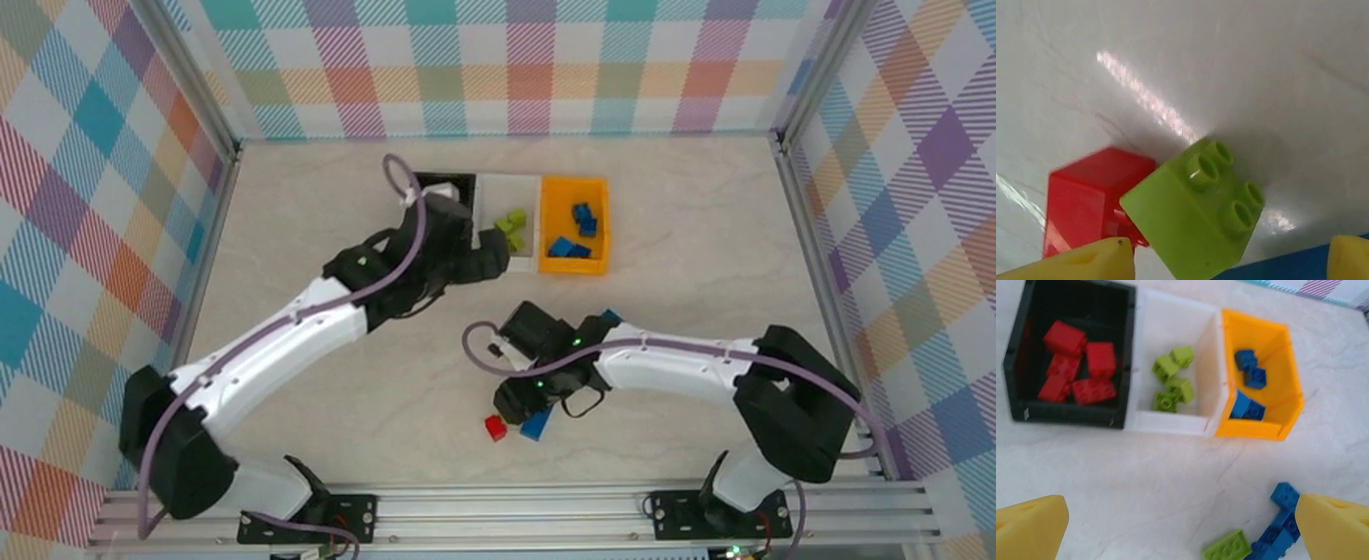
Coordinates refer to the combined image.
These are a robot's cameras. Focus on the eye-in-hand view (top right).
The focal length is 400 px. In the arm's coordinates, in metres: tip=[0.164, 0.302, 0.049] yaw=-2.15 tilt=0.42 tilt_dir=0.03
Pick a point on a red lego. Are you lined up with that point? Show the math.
Red lego: pixel (1092, 199)
Spot straight below the gripper: (1239, 240)
Offset right in the image ≈ -0.042 m
Offset up in the image ≈ 0.009 m
Image right, in the arm's axes = (cos(yaw), sin(yaw)) = (cos(-2.15), sin(-2.15)) = (-0.547, -0.837)
Image up, in the arm's axes = (-sin(yaw), cos(yaw)) = (0.837, -0.547)
Move = offset right · image right + offset up · image up = -0.042 · (-0.547, -0.837) + 0.009 · (0.837, -0.547) = (0.031, 0.030) m
Target = tip + move = (0.164, 0.302) + (0.031, 0.030) = (0.195, 0.332) m
Length of the move = √(0.031² + 0.030²) = 0.043 m
Lined up (within 0.02 m)? 0.043 ≥ 0.02, so no
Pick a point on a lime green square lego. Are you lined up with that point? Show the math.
Lime green square lego: pixel (1196, 210)
Spot straight below the gripper: (1239, 240)
Offset right in the image ≈ -0.010 m
Offset up in the image ≈ 0.009 m
Image right, in the arm's axes = (cos(yaw), sin(yaw)) = (cos(-2.15), sin(-2.15)) = (-0.547, -0.837)
Image up, in the arm's axes = (-sin(yaw), cos(yaw)) = (0.837, -0.547)
Move = offset right · image right + offset up · image up = -0.010 · (-0.547, -0.837) + 0.009 · (0.837, -0.547) = (0.013, 0.003) m
Target = tip + move = (0.164, 0.302) + (0.013, 0.003) = (0.177, 0.305) m
Length of the move = √(0.013² + 0.003²) = 0.013 m
Lined up (within 0.02 m)? 0.013 < 0.02, so yes
